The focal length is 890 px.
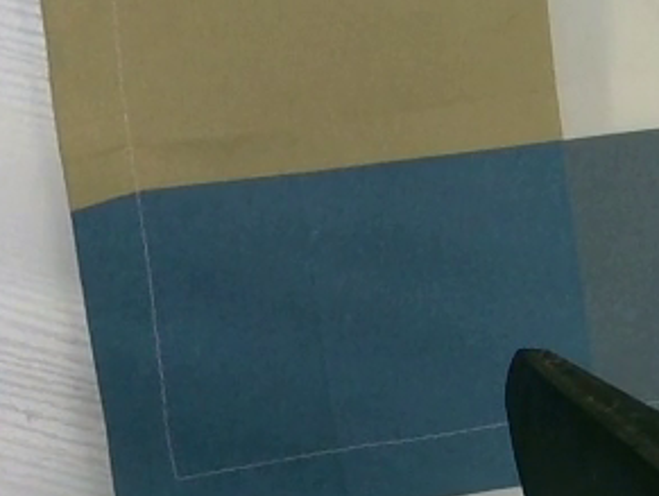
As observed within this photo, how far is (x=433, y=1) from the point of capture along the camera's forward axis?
275 mm

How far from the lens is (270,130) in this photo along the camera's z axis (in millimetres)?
271

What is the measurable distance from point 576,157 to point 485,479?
10.8 centimetres

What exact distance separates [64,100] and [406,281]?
11.9 centimetres

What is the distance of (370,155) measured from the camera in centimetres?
27.7

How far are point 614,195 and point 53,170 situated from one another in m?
0.18

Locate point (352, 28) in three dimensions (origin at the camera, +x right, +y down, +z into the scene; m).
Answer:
(0.007, -0.067, 0.272)

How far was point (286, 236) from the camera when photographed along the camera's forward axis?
275 millimetres

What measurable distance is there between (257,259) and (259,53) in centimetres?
6.3

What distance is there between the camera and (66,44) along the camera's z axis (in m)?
0.26

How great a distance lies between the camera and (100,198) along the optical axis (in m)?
0.27

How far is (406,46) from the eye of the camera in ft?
0.90

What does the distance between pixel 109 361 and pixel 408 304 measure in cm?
9.5

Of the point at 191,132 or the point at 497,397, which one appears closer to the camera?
the point at 191,132

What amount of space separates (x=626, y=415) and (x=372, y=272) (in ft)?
0.56

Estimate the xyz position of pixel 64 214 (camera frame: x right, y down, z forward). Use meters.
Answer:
(-0.081, -0.010, 0.266)

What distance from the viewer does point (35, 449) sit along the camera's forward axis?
0.893 feet

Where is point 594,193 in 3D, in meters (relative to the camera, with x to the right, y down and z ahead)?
(0.084, -0.017, 0.288)

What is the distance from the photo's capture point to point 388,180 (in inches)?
10.97
